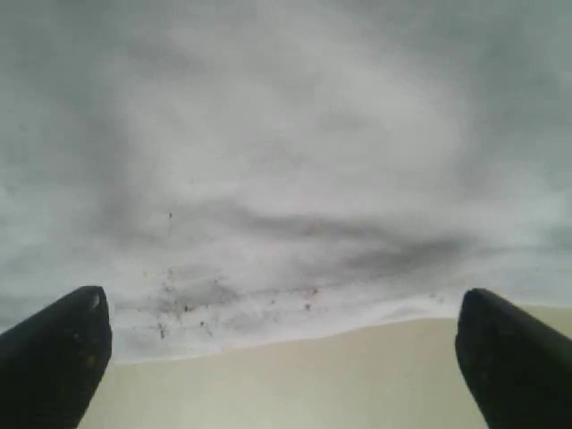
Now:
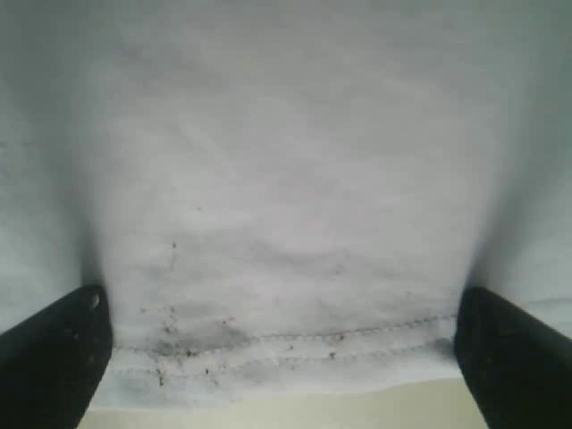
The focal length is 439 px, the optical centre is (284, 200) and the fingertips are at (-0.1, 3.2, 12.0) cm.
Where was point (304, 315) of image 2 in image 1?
[284, 273]
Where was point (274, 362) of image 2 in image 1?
[259, 315]
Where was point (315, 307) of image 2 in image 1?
[292, 265]
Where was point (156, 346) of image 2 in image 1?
[157, 304]
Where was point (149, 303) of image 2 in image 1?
[150, 268]
